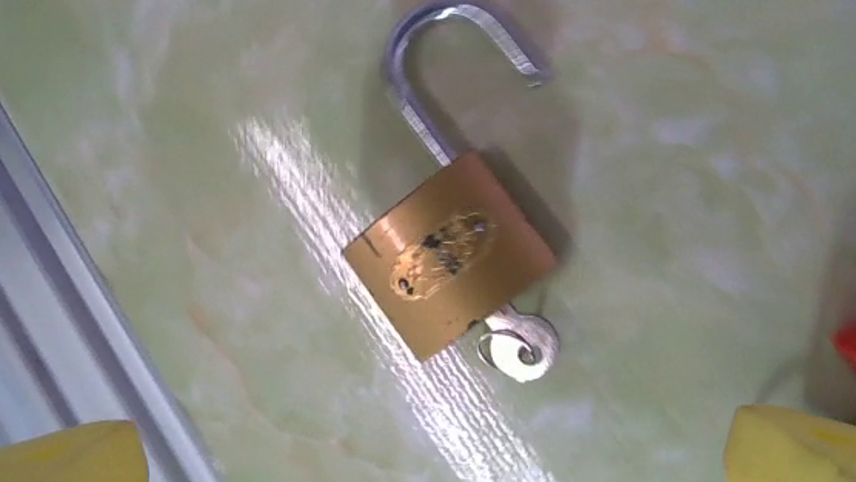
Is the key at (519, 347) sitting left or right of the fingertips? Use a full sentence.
For alignment with the key at (519, 347), the direction of travel is right.
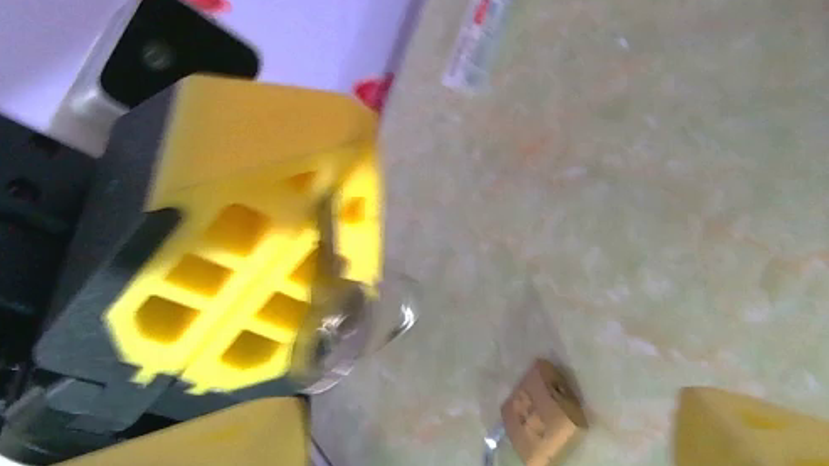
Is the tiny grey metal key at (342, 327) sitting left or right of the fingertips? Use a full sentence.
For alignment with the tiny grey metal key at (342, 327), the direction of travel is left.
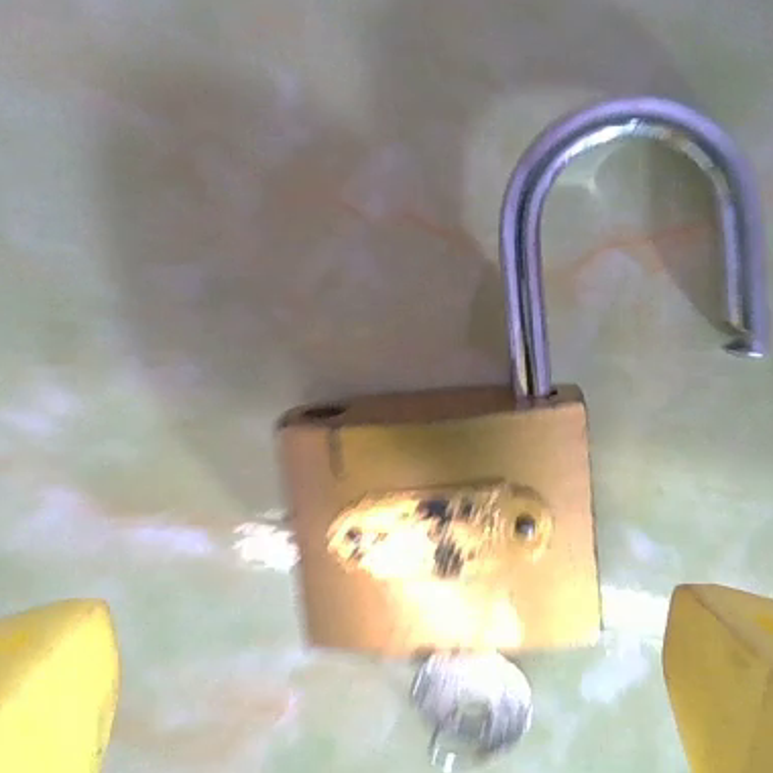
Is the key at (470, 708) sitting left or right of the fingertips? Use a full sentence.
For alignment with the key at (470, 708), the direction of travel is right.
